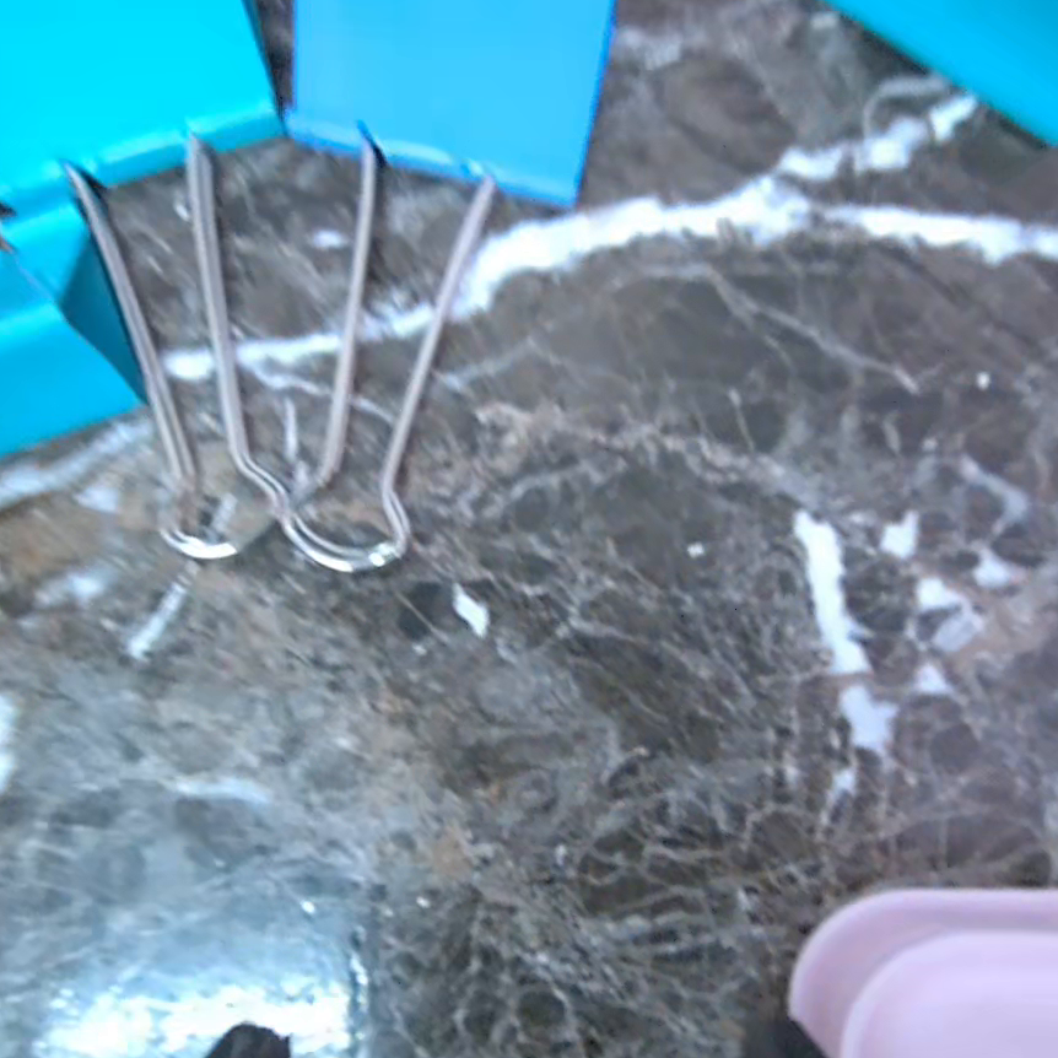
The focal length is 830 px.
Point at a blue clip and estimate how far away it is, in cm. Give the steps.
Position in the image: (457, 20)
Endpoints: (295, 14), (601, 82)
Size in pixels = sqrt((601 - 295)**2 + (82 - 14)**2) = 313 px
Real size ~ 5.0 cm
Depth = focal length * real size / size in pixels = 830 * 5.0 / 313 = 13.3 cm
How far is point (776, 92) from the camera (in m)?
0.144
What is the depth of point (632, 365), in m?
0.143
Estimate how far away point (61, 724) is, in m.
0.145
